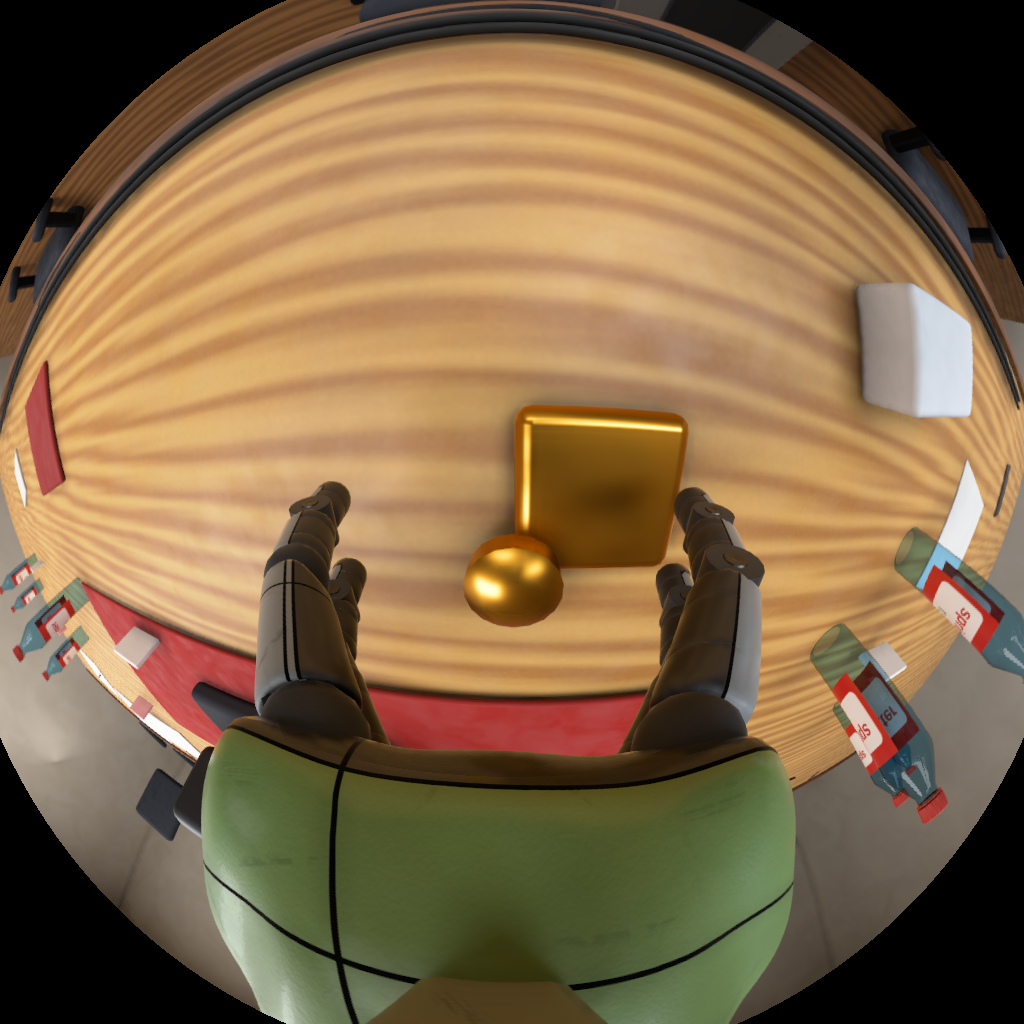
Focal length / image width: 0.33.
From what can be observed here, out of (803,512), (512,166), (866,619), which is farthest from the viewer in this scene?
(866,619)

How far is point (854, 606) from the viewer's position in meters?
0.229

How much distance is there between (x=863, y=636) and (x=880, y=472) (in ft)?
0.901

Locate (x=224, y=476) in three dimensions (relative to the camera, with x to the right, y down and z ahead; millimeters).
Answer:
(-205, -25, 178)

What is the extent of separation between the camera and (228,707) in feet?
0.867

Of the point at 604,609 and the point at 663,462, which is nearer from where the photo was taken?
the point at 663,462

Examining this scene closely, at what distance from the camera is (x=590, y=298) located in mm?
139

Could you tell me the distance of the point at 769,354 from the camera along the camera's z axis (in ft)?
0.467

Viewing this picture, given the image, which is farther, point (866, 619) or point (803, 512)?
point (866, 619)

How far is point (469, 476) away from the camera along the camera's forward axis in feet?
0.585

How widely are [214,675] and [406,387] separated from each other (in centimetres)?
43.8

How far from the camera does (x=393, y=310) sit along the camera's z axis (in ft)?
0.464

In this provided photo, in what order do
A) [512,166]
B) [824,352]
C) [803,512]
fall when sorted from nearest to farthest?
[512,166], [824,352], [803,512]

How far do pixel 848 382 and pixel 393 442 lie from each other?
310 mm

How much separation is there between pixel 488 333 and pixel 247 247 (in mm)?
173

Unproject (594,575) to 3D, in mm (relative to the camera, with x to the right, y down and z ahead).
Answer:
(51, 40, 204)

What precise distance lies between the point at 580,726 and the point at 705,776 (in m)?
0.293

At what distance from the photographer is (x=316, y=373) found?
153 mm

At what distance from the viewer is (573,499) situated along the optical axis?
0.163 metres

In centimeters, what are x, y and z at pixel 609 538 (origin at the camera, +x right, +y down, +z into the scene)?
(5.1, 1.4, 17.2)

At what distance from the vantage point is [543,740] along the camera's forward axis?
272 millimetres

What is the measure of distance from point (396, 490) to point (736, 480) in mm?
203

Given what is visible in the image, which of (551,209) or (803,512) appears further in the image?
(803,512)
